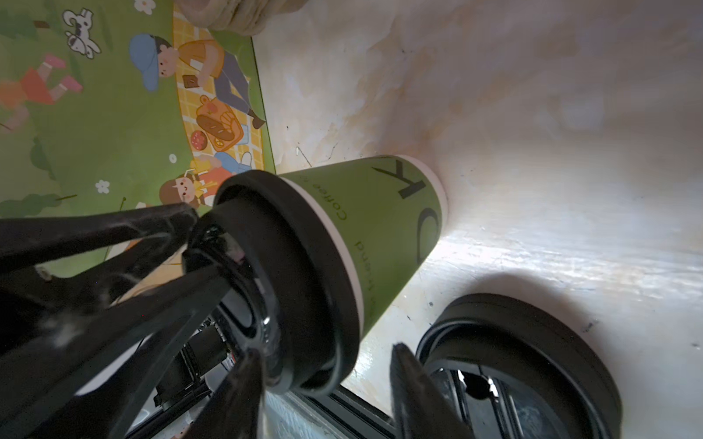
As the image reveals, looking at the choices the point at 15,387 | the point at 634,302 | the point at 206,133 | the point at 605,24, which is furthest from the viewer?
the point at 206,133

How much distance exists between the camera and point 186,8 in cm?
15.4

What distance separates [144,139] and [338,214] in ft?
0.60

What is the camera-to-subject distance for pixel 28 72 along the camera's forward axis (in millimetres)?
149

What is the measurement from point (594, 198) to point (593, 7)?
7.0 cm

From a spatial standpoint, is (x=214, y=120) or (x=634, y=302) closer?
(x=634, y=302)

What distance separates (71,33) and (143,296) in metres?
0.19

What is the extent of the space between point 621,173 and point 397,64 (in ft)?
0.37

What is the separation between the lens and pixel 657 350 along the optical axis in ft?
0.47

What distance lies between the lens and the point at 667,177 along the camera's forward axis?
0.392 ft

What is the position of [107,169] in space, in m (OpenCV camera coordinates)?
(-0.169, -0.033, 0.186)

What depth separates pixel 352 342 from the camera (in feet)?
0.33

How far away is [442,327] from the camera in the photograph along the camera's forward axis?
0.18 meters

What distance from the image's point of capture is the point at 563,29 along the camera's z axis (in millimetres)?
121

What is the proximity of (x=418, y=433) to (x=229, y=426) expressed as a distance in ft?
0.15

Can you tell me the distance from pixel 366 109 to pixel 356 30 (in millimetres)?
46

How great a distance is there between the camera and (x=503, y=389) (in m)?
0.15

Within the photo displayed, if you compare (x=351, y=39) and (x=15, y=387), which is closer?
(x=15, y=387)

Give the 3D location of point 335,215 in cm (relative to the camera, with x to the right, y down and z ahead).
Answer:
(-0.6, -0.2, 10.4)

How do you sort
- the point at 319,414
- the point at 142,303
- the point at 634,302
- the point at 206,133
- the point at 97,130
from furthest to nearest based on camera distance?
the point at 319,414 > the point at 206,133 > the point at 97,130 > the point at 634,302 > the point at 142,303

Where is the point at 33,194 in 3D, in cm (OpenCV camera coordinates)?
(-19.4, -1.4, 16.1)

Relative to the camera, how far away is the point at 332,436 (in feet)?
1.21

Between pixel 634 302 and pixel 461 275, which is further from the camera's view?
pixel 461 275
